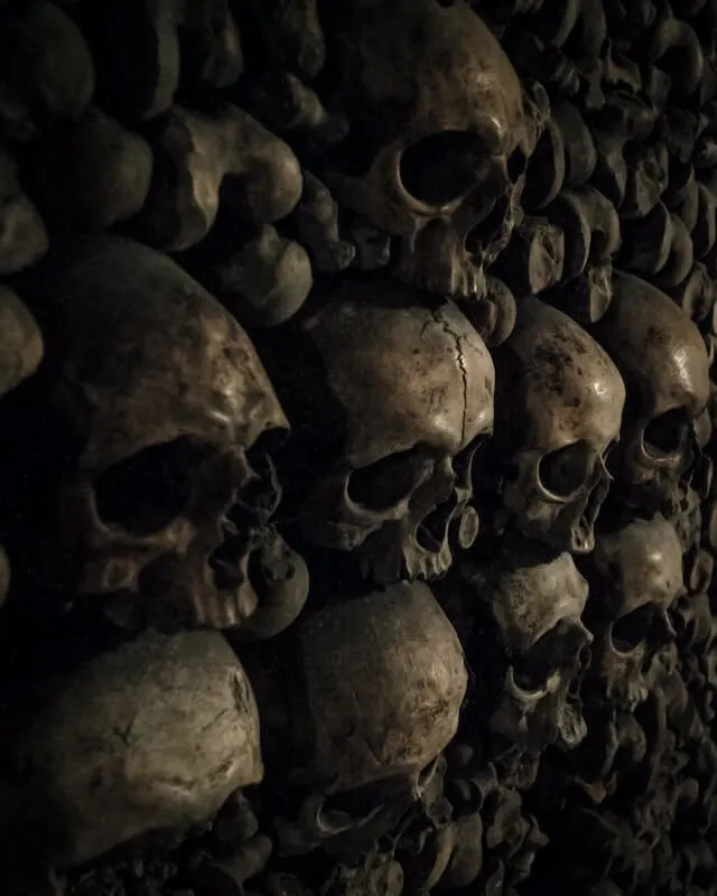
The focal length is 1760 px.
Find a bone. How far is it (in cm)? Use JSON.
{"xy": [215, 170], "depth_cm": 72.5}
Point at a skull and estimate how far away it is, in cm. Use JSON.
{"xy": [155, 442], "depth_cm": 69.4}
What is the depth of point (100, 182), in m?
0.69
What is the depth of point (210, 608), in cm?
72.5
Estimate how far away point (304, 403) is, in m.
0.79
